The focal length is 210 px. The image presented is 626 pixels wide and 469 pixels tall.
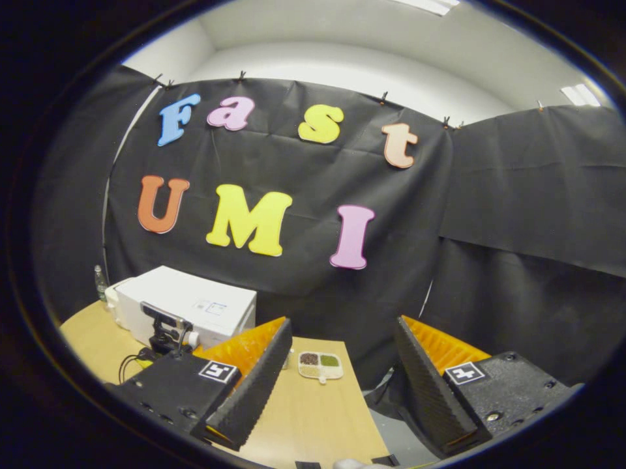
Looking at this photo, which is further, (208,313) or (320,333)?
(320,333)

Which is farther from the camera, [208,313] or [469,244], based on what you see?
[469,244]

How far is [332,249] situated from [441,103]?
1.201 meters

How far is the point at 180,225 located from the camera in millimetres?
879

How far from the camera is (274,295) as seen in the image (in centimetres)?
92.6

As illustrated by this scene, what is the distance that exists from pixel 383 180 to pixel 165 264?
1179 millimetres

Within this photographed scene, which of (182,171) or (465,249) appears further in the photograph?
(182,171)

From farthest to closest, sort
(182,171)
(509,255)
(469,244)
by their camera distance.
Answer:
(182,171), (469,244), (509,255)

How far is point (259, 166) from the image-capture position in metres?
0.885

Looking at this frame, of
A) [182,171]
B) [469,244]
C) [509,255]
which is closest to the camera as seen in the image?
[509,255]

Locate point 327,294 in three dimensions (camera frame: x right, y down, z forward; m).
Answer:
(0.063, 0.317, 0.928)

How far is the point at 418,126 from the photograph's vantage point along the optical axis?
0.873 meters

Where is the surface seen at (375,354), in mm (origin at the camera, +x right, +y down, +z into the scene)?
(334, 772, 962)

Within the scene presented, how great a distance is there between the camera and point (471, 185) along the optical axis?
72.1 centimetres

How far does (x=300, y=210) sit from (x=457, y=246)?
73.5 cm

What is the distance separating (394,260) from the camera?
3.021 feet

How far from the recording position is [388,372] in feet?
3.283

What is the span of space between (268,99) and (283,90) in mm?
99

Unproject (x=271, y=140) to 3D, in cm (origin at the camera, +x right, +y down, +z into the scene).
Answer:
(-20.6, -49.6, 87.3)

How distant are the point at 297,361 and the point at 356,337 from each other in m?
0.436

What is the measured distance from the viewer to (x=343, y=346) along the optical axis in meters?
0.758

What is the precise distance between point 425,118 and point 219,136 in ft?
3.616

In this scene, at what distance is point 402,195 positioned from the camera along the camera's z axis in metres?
0.884
